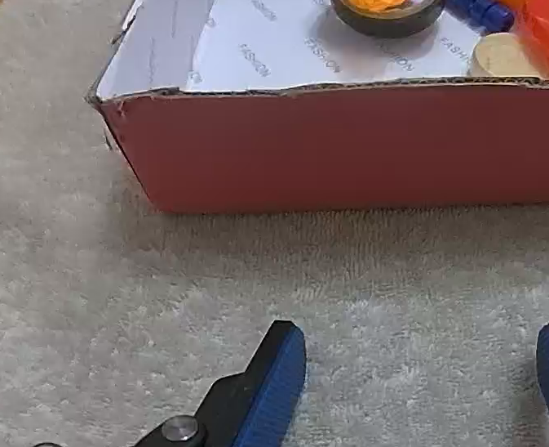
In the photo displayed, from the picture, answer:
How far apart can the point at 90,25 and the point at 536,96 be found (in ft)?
0.692

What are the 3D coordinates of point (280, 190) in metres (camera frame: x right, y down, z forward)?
(0.002, -0.009, 0.141)

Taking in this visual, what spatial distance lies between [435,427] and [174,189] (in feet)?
0.313

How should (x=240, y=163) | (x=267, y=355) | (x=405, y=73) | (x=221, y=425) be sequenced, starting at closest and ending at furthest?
(x=221, y=425) < (x=267, y=355) < (x=240, y=163) < (x=405, y=73)

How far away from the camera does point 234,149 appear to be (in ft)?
0.417

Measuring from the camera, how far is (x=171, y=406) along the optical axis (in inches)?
4.99

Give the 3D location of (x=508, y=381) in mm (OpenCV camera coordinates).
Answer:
(59, 42, 115)

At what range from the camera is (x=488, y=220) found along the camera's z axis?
0.461ft

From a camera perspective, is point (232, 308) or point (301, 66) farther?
point (301, 66)

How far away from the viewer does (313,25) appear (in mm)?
194

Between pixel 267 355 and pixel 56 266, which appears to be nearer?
pixel 267 355

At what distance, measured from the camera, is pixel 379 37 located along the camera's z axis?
0.184 metres

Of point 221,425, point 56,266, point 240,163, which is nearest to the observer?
point 221,425

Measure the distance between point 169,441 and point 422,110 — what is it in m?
0.088

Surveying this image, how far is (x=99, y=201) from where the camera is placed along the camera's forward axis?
0.540ft

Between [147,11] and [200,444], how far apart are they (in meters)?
0.122

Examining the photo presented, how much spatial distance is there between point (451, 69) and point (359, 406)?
4.89 inches

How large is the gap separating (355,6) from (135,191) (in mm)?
102

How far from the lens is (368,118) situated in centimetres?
11.3

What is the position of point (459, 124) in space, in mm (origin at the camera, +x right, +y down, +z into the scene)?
(44, -24, 112)

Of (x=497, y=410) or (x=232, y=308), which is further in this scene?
(x=232, y=308)

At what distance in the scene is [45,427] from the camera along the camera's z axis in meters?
0.126

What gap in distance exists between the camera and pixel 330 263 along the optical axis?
0.466 ft
